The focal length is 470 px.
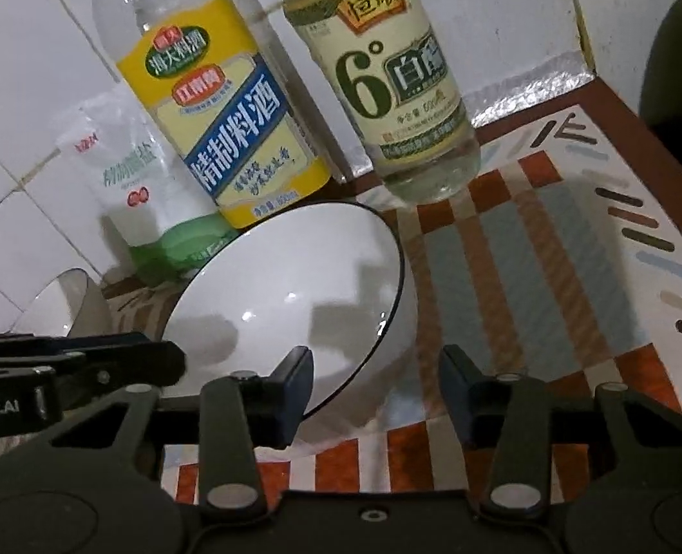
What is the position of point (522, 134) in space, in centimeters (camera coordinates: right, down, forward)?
(11.5, -9.0, 28.1)

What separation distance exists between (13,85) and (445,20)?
32.1 cm

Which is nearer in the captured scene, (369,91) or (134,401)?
(134,401)

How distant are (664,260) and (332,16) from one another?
0.626ft

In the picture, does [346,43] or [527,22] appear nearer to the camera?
[346,43]

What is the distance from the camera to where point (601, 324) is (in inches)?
6.98

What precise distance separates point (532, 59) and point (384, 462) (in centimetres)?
26.4

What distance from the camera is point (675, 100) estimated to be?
238 mm

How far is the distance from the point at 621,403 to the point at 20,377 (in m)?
0.164

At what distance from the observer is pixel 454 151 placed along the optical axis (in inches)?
10.09

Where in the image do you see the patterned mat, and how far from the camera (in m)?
(541, 268), 0.211 m

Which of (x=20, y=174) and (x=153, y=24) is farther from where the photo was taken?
(x=20, y=174)

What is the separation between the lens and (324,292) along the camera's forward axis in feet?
0.685

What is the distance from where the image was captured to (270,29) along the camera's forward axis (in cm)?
26.3

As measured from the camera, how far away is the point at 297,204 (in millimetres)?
293

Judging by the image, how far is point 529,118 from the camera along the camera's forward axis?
0.288 metres

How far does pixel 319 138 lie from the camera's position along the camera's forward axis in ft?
0.927

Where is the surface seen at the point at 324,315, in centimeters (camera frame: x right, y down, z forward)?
(-0.7, 1.6, 20.4)
